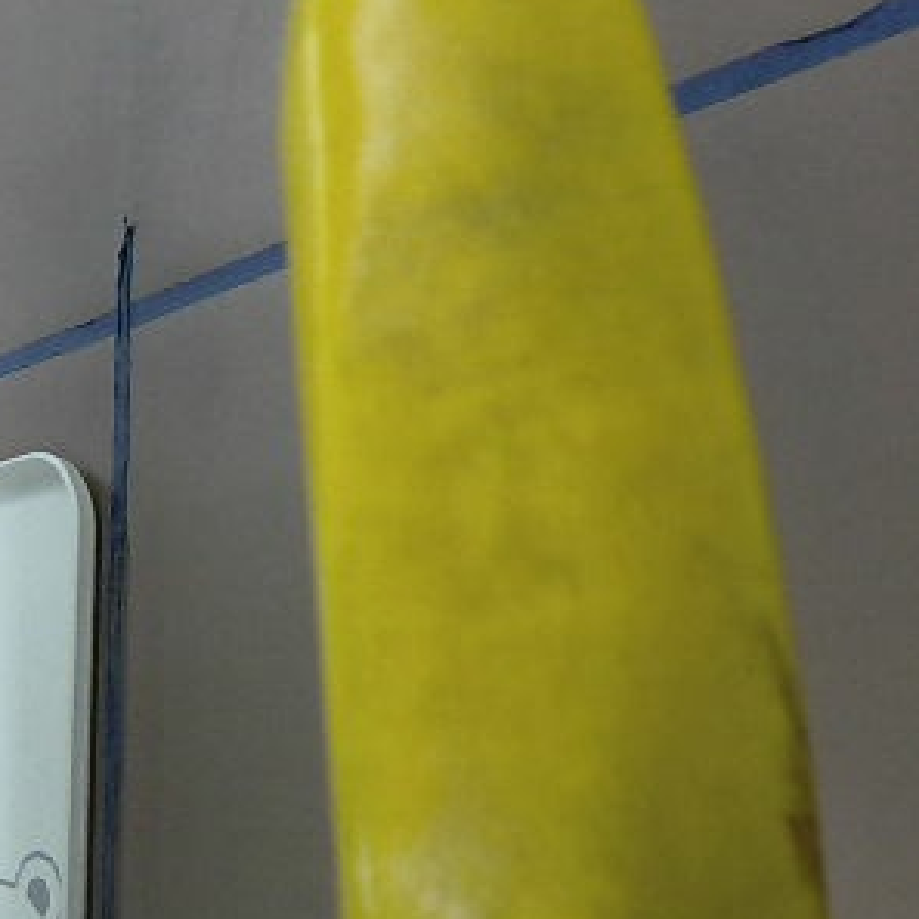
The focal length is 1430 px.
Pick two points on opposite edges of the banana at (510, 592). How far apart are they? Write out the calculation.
Physical size ~ 4.1 cm
Edge pixels: (320, 607), (779, 571)
Size in pixels = sqrt((779 - 320)**2 + (607 - 571)**2) = 460 px
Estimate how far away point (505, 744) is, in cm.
11.4
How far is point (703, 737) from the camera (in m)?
0.115
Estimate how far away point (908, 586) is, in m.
0.333
